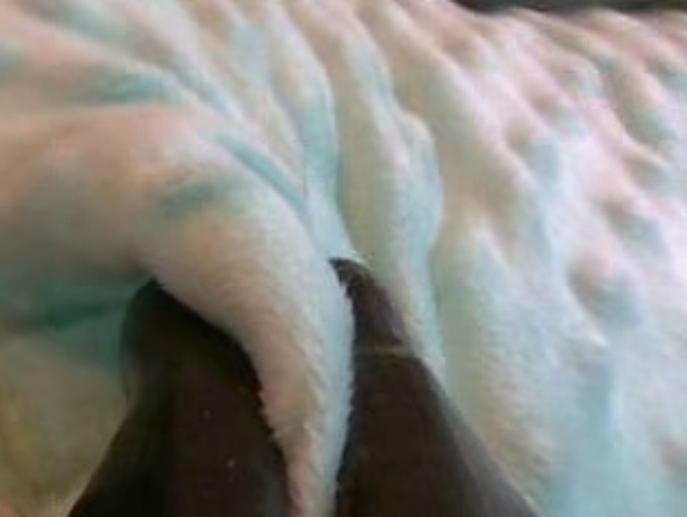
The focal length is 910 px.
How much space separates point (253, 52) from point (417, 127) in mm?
28

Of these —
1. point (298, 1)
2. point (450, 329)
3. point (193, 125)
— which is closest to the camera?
point (193, 125)

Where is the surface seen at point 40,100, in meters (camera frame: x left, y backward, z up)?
(0.036, -0.104, 0.019)

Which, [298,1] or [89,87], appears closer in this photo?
[89,87]

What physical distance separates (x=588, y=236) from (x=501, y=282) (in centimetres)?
2.7

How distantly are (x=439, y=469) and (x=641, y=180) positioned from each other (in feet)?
0.37

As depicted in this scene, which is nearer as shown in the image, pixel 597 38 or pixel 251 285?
pixel 251 285

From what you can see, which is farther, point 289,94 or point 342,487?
point 289,94

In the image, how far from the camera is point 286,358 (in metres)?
0.07

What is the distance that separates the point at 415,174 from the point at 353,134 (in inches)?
0.44

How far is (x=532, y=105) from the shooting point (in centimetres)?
16.6

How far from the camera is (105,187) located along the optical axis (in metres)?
0.09

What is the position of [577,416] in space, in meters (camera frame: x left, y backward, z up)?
(-0.026, -0.108, -0.018)

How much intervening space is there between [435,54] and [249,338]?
3.97 inches

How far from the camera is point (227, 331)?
7.3 centimetres

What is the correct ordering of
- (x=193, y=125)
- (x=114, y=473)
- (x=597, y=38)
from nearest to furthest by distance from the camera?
(x=114, y=473), (x=193, y=125), (x=597, y=38)

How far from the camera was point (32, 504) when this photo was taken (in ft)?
0.34

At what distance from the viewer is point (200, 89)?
11.5 centimetres

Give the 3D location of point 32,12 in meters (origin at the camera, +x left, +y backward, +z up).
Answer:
(0.043, -0.121, 0.034)

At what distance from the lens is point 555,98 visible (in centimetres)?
17.1

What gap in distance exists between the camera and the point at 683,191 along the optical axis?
166mm

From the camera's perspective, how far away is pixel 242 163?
0.09 meters

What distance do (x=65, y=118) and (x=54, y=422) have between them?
36 mm
